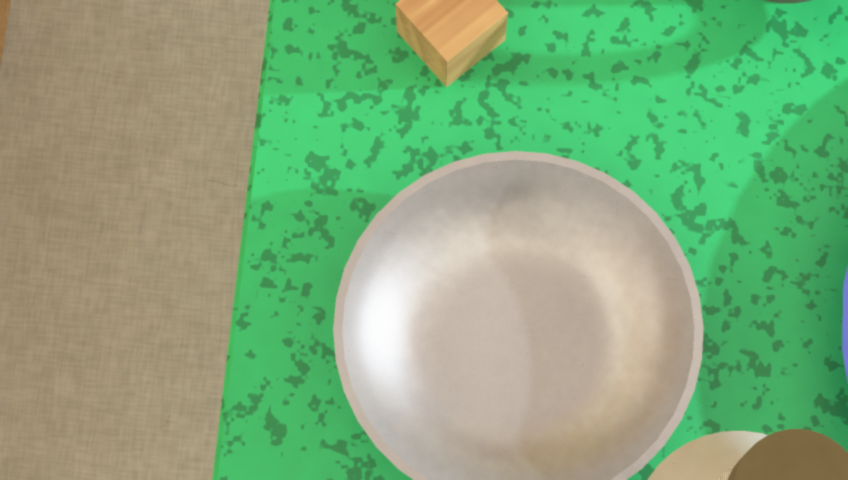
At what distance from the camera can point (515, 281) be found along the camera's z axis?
0.734m

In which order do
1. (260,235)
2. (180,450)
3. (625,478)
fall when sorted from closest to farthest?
(625,478), (260,235), (180,450)

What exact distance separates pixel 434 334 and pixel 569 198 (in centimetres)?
6.6

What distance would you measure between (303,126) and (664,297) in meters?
0.141

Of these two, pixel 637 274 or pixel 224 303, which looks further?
pixel 224 303

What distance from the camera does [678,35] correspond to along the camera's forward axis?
2.494 ft

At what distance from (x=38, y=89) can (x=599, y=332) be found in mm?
1025

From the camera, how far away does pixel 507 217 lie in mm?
735

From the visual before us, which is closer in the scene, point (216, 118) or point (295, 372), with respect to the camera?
point (295, 372)

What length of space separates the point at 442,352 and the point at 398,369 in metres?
0.017

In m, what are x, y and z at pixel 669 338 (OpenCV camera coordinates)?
(0.083, 0.033, 0.717)

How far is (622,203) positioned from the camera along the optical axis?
0.722 meters

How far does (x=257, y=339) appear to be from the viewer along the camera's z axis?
2.405ft

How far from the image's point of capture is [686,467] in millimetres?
565

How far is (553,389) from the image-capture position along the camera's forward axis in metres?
0.724

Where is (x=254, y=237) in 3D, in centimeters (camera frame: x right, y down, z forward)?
(-5.9, -0.1, 74.2)

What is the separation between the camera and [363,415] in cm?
70.1

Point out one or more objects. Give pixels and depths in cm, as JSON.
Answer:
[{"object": "bowl", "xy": [518, 324], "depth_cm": 73.0}]
